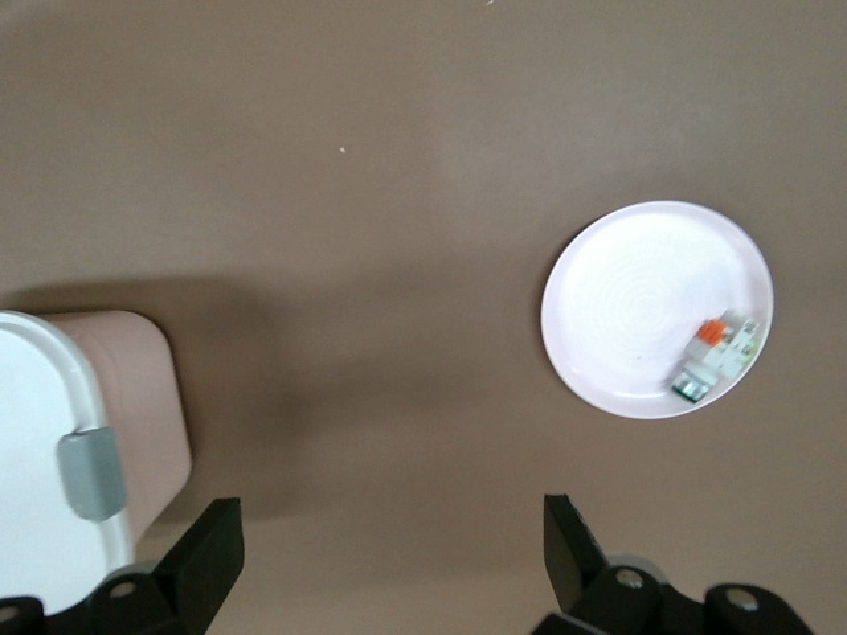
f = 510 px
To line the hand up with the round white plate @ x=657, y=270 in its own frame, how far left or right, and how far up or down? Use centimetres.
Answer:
right 20.7cm / up 7.0cm
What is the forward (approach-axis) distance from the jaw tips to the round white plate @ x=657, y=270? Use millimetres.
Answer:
approx. 274mm
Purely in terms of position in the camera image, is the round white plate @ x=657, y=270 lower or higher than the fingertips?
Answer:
higher
